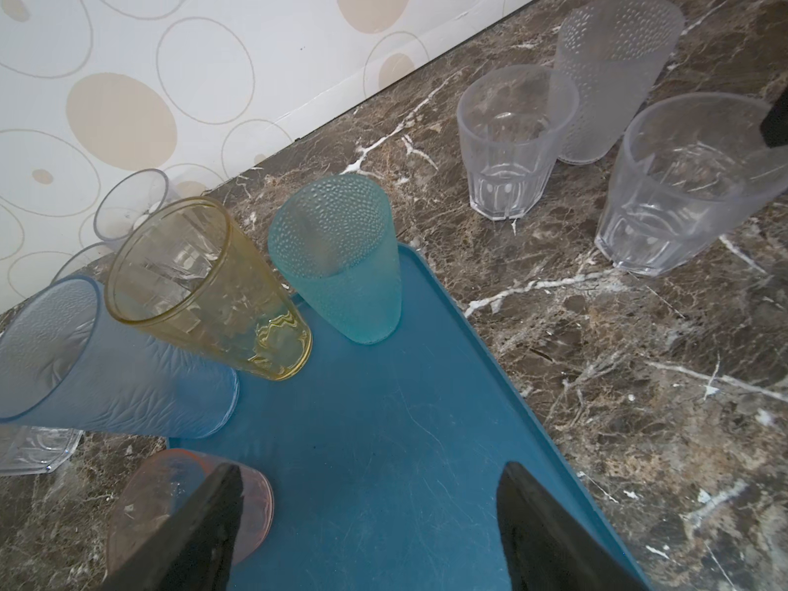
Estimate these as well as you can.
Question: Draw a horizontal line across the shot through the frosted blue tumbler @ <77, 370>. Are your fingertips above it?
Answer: no

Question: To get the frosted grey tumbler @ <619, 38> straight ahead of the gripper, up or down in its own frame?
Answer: up

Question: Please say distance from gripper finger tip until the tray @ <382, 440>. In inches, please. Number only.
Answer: 6.5

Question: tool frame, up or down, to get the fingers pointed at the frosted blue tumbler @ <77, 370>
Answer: down

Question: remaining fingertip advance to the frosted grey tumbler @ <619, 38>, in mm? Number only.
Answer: 241

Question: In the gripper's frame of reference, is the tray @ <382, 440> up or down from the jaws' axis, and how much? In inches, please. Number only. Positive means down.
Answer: +4.5

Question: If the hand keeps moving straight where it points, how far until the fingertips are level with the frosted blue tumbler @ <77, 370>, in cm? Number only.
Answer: 7.9

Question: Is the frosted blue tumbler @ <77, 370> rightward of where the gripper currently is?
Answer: no

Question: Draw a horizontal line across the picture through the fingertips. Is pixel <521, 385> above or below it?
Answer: above

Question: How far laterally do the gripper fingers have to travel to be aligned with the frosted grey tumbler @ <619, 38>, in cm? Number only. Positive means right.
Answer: +19.3

